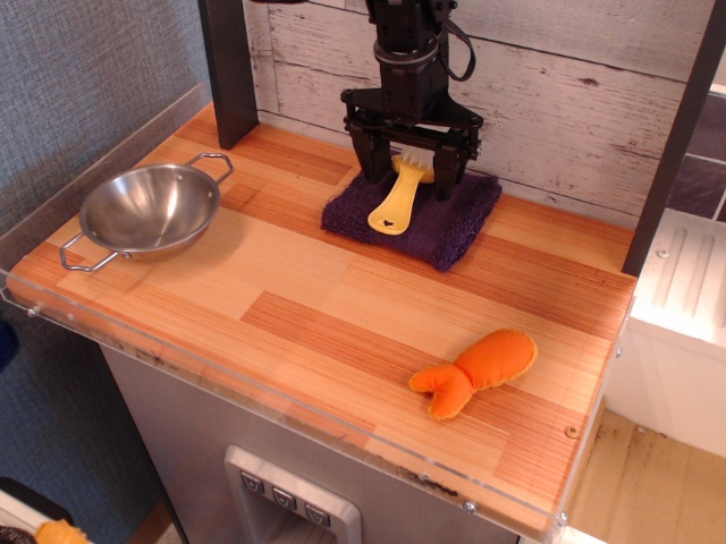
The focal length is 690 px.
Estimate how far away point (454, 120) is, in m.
0.446
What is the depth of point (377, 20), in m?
0.413
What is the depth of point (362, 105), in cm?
47.0
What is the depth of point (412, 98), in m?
0.440
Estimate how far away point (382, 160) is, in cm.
51.2
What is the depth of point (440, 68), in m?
0.454
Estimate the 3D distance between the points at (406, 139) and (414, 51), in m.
0.073
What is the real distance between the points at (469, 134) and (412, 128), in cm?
4.4
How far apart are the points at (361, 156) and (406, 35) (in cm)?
10.7
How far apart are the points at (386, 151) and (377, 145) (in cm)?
1.4
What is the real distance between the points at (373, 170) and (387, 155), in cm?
2.1
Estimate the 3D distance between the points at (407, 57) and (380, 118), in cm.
7.3
